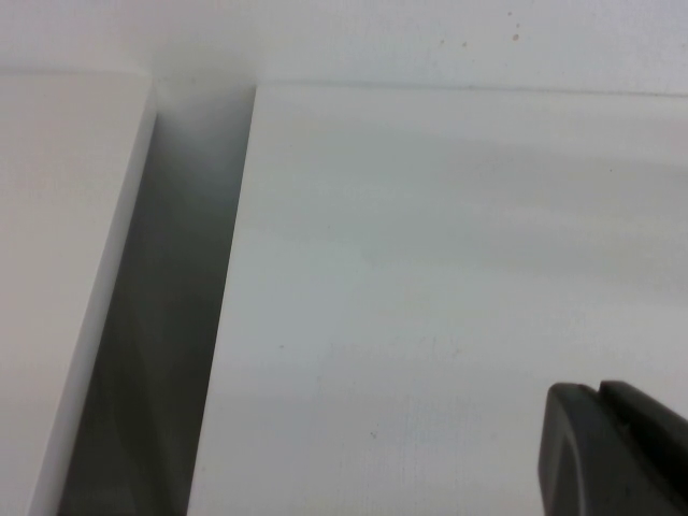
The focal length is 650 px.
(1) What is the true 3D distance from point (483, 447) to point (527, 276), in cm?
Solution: 13.0 cm
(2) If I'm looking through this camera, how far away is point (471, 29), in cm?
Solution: 55.0 cm
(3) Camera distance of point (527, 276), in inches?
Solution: 15.5 in
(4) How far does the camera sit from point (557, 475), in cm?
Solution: 10.3 cm
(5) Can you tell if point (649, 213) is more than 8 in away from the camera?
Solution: yes
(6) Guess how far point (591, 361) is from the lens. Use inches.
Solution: 13.5 in
